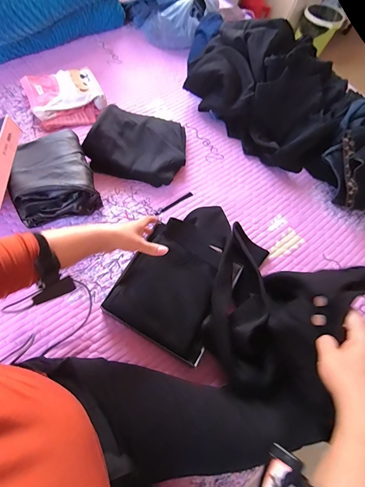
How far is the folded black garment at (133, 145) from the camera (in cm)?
80.2
